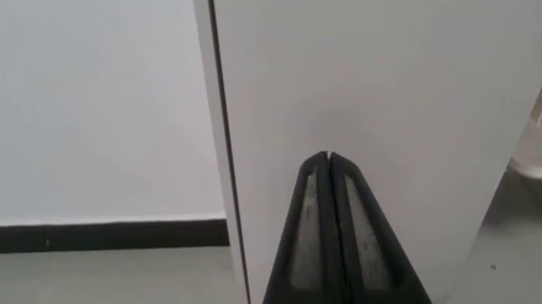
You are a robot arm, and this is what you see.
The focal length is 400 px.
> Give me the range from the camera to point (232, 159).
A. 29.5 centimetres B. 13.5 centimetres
A.
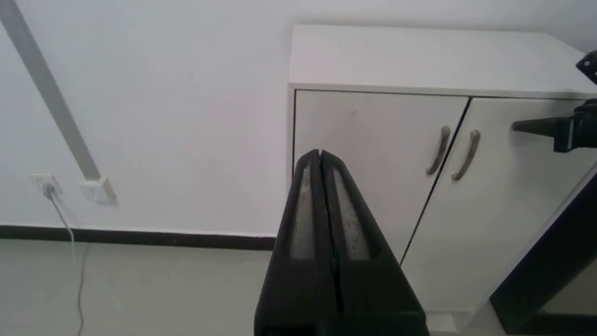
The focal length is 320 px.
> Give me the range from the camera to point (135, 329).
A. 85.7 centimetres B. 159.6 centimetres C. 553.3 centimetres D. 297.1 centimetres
A.
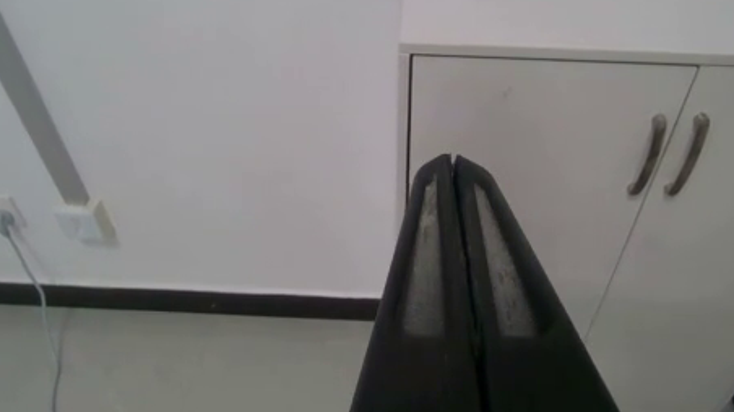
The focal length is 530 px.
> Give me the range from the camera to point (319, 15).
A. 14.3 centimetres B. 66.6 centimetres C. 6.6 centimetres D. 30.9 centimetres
B.
